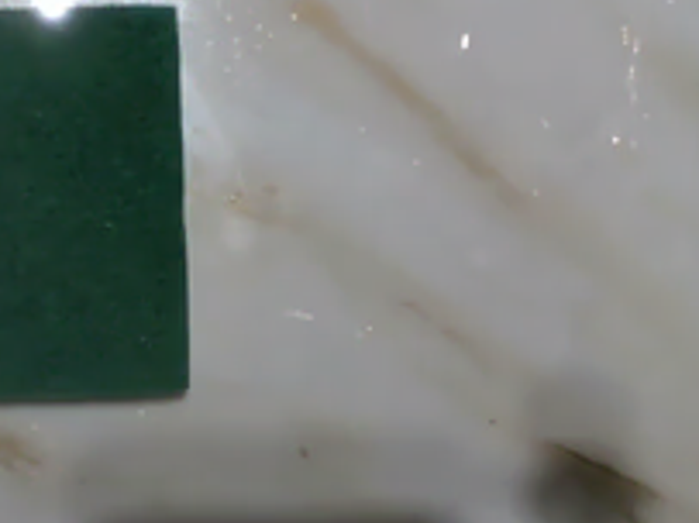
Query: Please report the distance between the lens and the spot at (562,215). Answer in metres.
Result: 0.442 metres
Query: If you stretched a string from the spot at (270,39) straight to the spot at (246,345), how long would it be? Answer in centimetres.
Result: 8.4 centimetres
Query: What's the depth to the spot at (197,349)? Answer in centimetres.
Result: 42.6 centimetres
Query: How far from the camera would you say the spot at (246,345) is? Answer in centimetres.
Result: 42.8 centimetres
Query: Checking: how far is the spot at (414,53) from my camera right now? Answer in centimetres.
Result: 43.4 centimetres
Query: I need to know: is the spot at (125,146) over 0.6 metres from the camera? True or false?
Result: false
